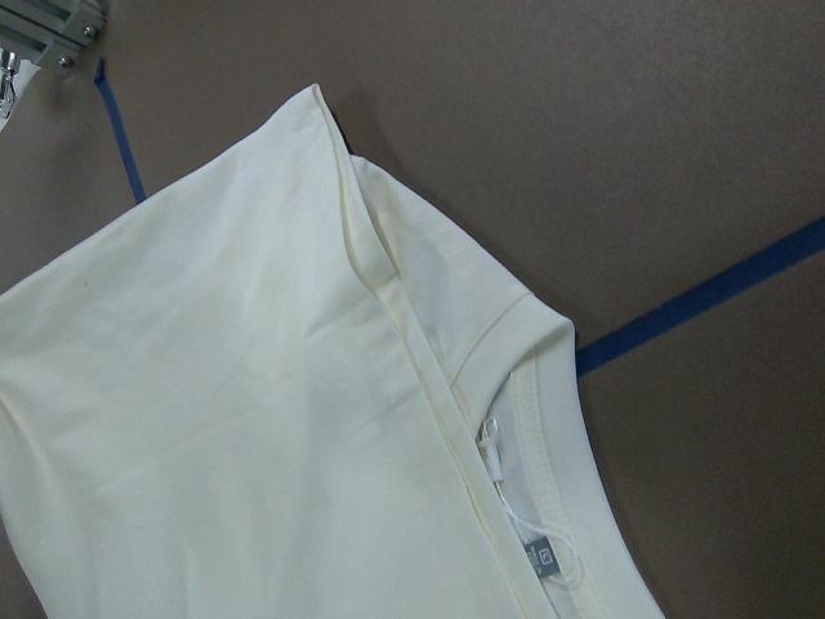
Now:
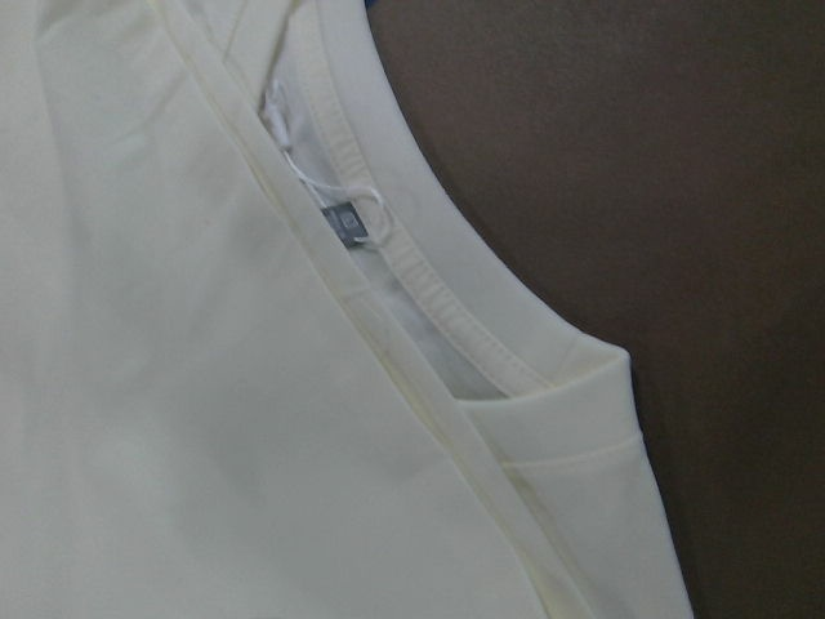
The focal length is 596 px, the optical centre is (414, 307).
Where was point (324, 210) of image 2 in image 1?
[525, 546]
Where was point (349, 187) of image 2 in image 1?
[548, 527]
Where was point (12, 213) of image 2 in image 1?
[261, 445]
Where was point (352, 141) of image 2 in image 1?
[555, 491]
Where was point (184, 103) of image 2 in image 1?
[414, 409]
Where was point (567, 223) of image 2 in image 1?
out of view
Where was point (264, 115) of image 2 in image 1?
[481, 444]
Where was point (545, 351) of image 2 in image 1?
out of view
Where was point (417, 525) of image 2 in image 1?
out of view
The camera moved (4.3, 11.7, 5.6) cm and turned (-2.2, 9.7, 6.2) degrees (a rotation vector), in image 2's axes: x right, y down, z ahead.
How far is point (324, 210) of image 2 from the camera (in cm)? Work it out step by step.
In image 1: (525, 546)
Lens distortion: small
With the camera's turn undone = (525, 546) rotated by (2.2, -9.7, -6.2) degrees = (445, 508)
Parallax in y = 508 - 210 = 298 px
Pixels from centre = 508 - 307 = 201 px
Depth = (focal length × move down - pixels from centre × move ahead) / parallax = (596 × 11.7 - 201 × 5.6) / 298 = (6973.2 - 1125.6) / 298 = 5847.6 / 298 = 19.6 cm
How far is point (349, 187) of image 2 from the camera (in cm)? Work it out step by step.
In image 1: (548, 527)
Lens distortion: small
With the camera's turn undone = (548, 527) rotated by (2.2, -9.7, -6.2) degrees = (465, 486)
Parallax in y = 486 - 187 = 299 px
Pixels from centre = 486 - 307 = 179 px
Depth = (focal length × move down - pixels from centre × move ahead) / parallax = (596 × 11.7 - 179 × 5.6) / 299 = (6973.2 - 1002.4) / 299 = 5970.8 / 299 = 20.0 cm
